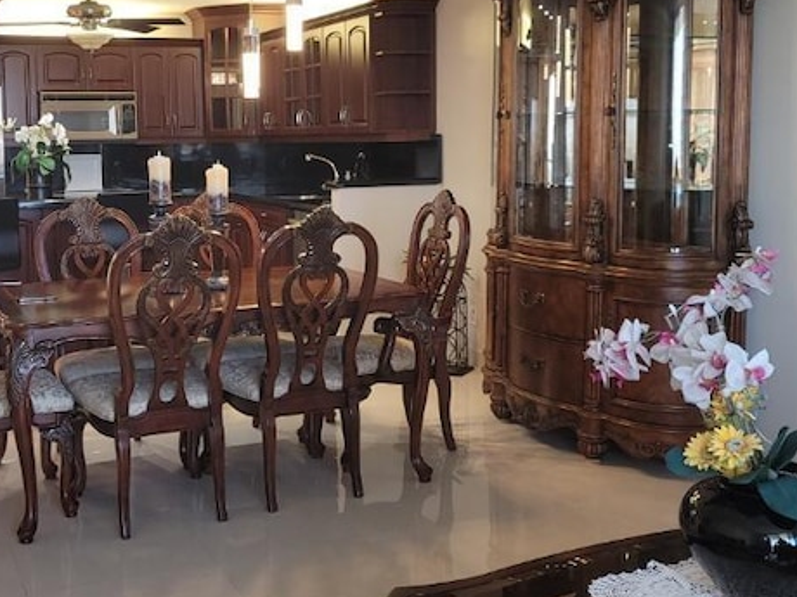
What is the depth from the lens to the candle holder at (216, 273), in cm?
428.9
